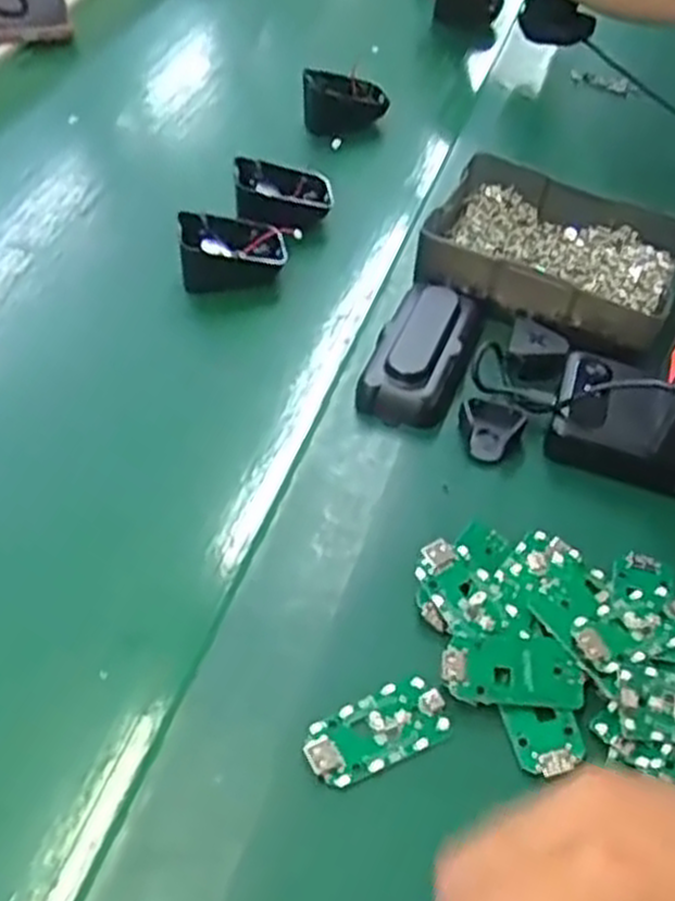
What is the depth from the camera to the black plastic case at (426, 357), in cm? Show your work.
Edges: (451, 289), (389, 425)
Real span across the line of sight ≈ 8.9 cm
Span in pixels = √((451 - 389)² + (425 - 289)²) = 149 px
Focal length ≈ 860 px
Depth = focal length × real span / span in pixels = 860 × 8.9 / 149 = 51.4 cm
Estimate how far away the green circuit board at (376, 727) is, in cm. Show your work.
Edges: (308, 766), (444, 698)
Real span across the line of sight ≈ 6.5 cm
Span in pixels = √((444 - 308)² + (766 - 698)²) = 152 px
Depth = focal length × real span / span in pixels = 860 × 6.5 / 152 = 36.8 cm
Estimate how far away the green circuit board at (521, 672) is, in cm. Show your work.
Edges: (440, 669), (585, 677)
Real span across the line of sight ≈ 6.5 cm
Span in pixels = √((585 - 440)² + (677 - 669)²) = 145 px
Depth = focal length × real span / span in pixels = 860 × 6.5 / 145 = 38.6 cm
